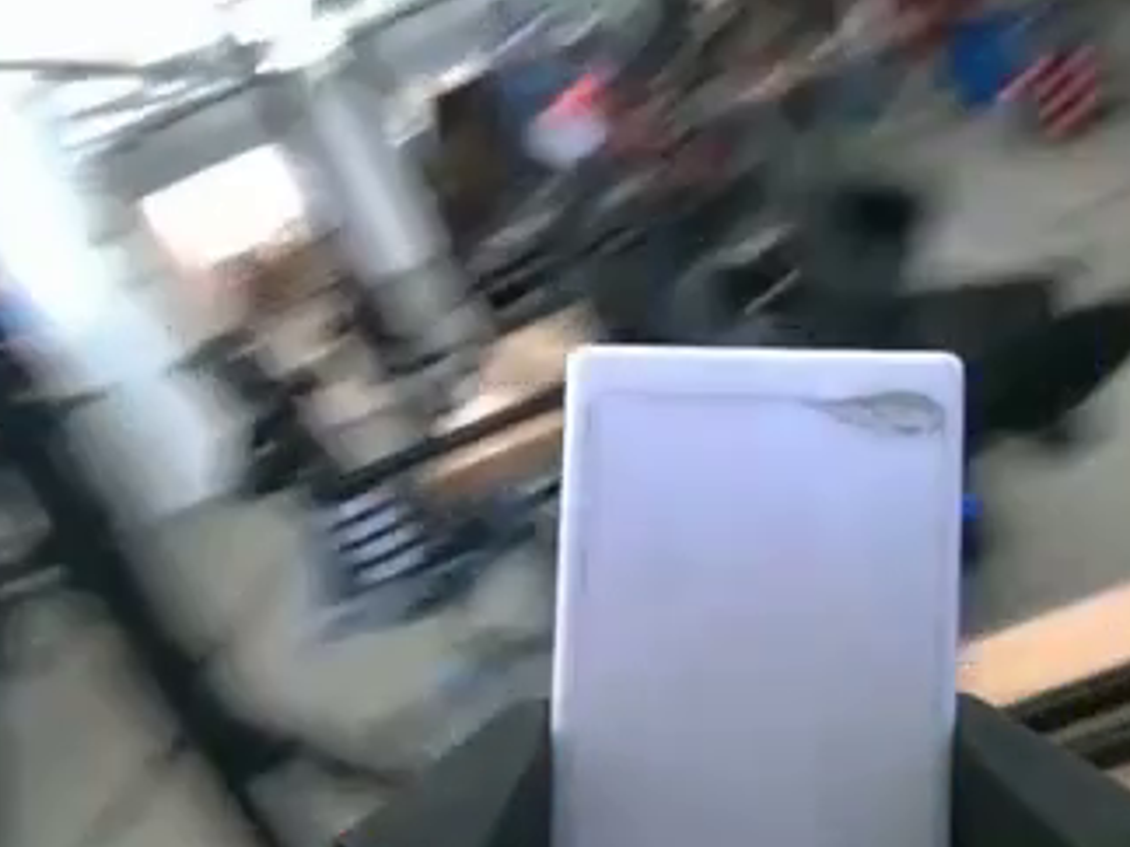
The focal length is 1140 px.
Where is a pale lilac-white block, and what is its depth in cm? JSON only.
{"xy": [760, 687], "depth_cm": 9.5}
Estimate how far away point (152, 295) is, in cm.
419.9
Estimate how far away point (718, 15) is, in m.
4.71
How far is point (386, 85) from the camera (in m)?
4.31
